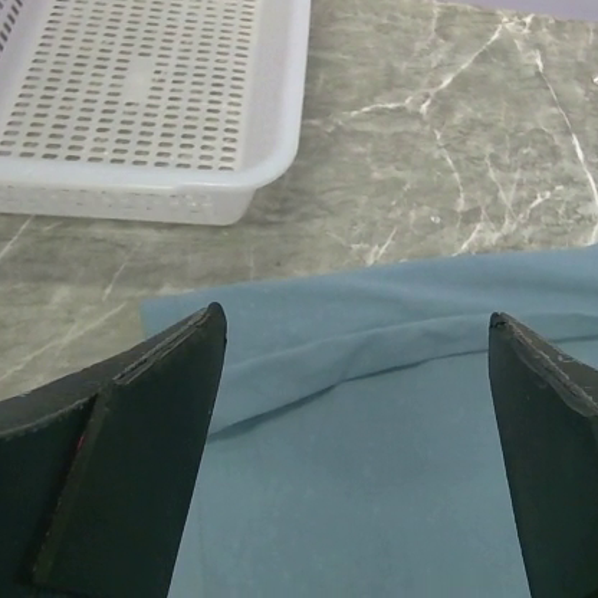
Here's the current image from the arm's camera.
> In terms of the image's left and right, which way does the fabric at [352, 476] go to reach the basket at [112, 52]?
left
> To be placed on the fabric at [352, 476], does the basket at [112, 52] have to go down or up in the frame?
down
